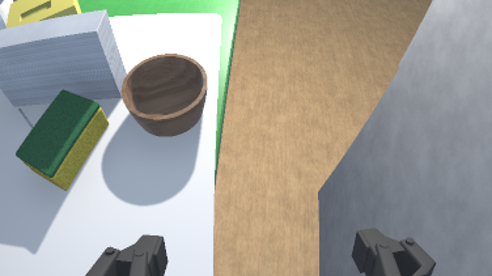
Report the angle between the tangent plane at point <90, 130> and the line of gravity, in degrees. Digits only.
1

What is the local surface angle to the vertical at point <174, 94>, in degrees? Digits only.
90

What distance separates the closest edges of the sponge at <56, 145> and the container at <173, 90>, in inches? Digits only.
1

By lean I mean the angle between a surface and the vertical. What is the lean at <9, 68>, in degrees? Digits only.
0

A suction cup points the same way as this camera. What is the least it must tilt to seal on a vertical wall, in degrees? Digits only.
58

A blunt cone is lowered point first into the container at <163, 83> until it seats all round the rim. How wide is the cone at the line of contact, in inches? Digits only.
3

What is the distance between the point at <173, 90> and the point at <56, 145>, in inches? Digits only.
6

